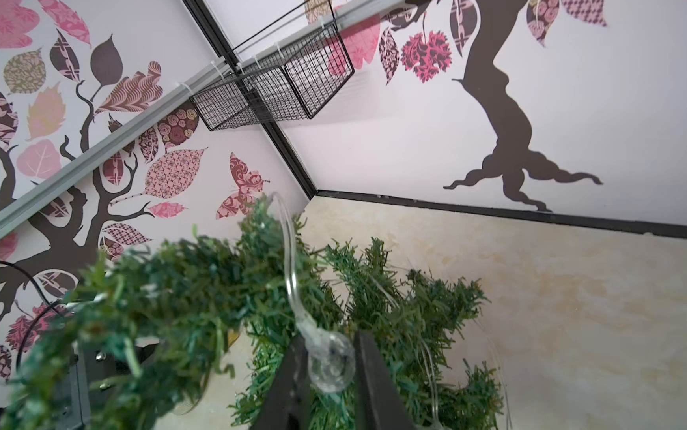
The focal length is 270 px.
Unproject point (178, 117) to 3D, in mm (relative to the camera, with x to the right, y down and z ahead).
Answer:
(-402, -221, 614)

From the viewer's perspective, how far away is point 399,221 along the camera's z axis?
656mm

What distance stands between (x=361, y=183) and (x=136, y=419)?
0.733 meters

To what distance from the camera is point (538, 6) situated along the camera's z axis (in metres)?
0.349

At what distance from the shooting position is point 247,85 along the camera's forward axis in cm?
69.2

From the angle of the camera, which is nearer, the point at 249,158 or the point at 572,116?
the point at 572,116

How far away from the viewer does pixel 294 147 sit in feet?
2.745

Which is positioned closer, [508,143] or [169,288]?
[169,288]

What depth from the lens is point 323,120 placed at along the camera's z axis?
2.262 feet

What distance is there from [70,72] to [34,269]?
1.157 feet

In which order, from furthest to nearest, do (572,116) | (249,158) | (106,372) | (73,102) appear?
(249,158) → (73,102) → (572,116) → (106,372)

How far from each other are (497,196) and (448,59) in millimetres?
284

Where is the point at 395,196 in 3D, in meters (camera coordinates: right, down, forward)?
(0.143, -0.050, 0.745)

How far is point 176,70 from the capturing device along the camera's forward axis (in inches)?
23.45

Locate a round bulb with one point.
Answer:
(331, 374)

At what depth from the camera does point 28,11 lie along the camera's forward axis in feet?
1.365

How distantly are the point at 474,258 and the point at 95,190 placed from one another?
2.515 feet

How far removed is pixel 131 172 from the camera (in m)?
0.564
